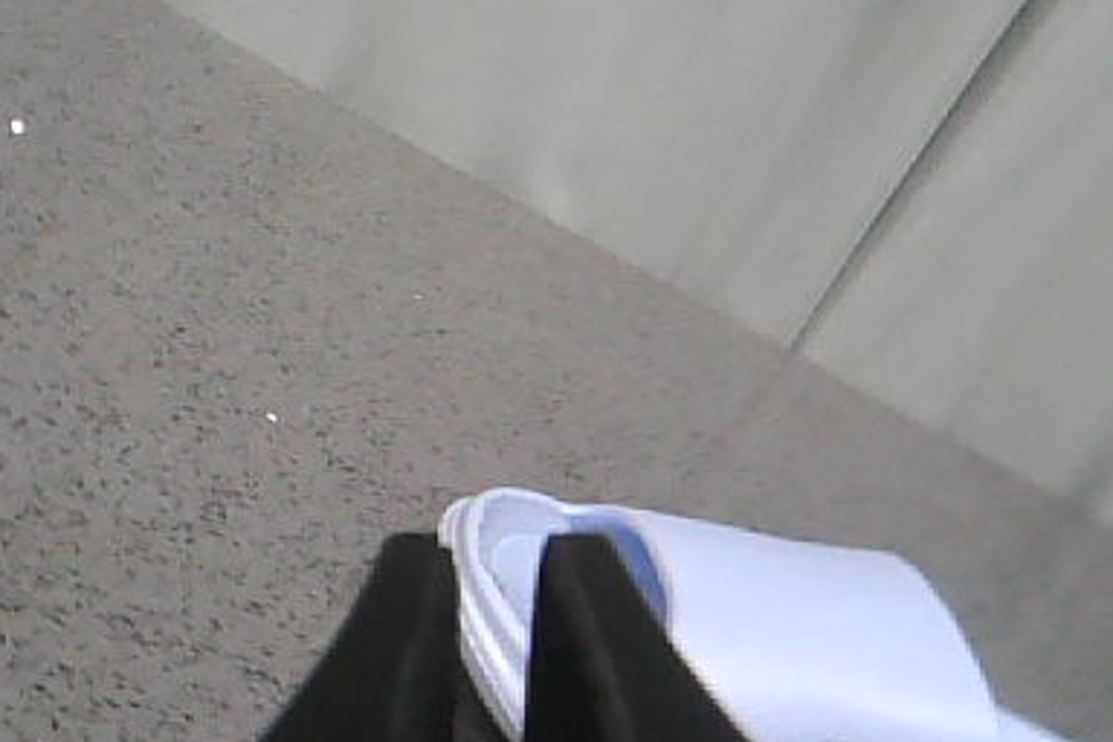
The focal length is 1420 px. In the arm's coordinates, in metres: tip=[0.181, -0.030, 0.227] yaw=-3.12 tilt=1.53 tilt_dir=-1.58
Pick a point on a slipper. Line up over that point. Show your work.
Slipper: at (833, 656)
Spot straight below the gripper: below the picture
Offset right in the picture ≈ 0.137 m
Offset up in the picture ≈ 0.163 m
Picture right, in the arm's axes = (cos(yaw), sin(yaw)) = (cos(-3.12), sin(-3.12)) = (-1.000, -0.022)
Picture up, in the arm's axes = (-sin(yaw), cos(yaw)) = (0.022, -1.000)
Move = offset right × picture right + offset up × picture up = 0.137 × (-1.000, -0.022) + 0.163 × (0.022, -1.000) = (-0.133, -0.166) m
New position = tip + move = (0.181, -0.030) + (-0.133, -0.166) = (0.048, -0.196) m
Distance to move = √((-0.133)² + (-0.166)²) = 0.213 m
Lined up already (within 0.02 m)? 0.213 ≥ 0.02, so no
